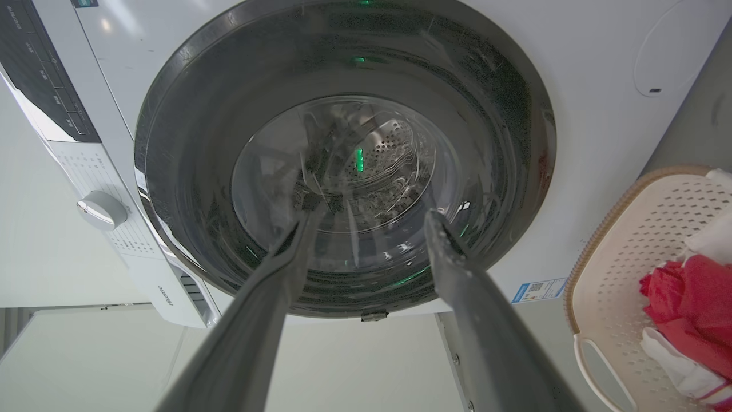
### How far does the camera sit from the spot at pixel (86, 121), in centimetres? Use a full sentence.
Looking through the camera, the spot at pixel (86, 121) is about 31.0 centimetres away.

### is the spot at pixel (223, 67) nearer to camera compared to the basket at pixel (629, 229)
yes

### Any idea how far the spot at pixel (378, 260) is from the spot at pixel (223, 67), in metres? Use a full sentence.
Measured in 3D, the distance from the spot at pixel (378, 260) to the spot at pixel (223, 67) is 0.355 metres.

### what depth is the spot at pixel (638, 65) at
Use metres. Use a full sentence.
In camera coordinates, the spot at pixel (638, 65) has a depth of 0.331 metres.

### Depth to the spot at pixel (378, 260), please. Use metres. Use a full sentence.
Looking through the camera, the spot at pixel (378, 260) is about 0.485 metres away.

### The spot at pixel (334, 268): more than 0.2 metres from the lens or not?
yes

